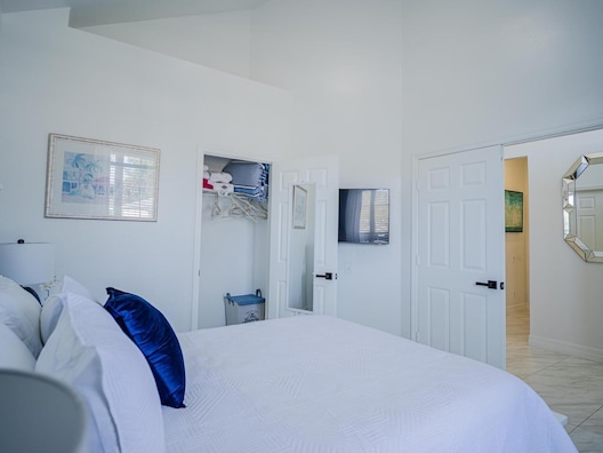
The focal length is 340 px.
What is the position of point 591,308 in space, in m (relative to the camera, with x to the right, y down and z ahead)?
(3.30, 0.93, 3.85)

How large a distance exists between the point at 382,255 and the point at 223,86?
2495 millimetres

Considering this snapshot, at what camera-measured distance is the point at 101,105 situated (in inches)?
116

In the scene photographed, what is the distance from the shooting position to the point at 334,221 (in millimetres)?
3487

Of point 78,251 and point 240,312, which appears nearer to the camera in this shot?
point 78,251

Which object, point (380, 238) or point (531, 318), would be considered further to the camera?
point (531, 318)

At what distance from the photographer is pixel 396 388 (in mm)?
1365

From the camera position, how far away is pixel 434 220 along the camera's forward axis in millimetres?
3364

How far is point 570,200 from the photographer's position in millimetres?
4076

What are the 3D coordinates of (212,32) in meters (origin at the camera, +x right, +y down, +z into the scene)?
(-1.16, -2.55, 4.45)

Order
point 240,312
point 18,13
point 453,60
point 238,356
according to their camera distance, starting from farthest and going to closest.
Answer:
point 240,312 → point 453,60 → point 18,13 → point 238,356

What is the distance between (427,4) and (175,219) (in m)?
3.37

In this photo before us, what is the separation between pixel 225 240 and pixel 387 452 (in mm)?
3661

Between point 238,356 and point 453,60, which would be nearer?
point 238,356

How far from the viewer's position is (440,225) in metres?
3.32

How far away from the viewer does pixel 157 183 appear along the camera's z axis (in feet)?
10.5

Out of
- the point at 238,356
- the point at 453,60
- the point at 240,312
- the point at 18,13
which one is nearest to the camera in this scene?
the point at 238,356

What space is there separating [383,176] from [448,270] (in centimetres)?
119

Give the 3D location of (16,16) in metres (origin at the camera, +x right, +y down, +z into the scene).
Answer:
(-2.18, -1.60, 2.61)

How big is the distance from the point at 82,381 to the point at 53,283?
2150 mm

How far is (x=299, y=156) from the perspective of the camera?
4.10m

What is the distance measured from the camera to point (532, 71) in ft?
8.82

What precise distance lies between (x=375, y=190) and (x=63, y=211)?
9.30 feet
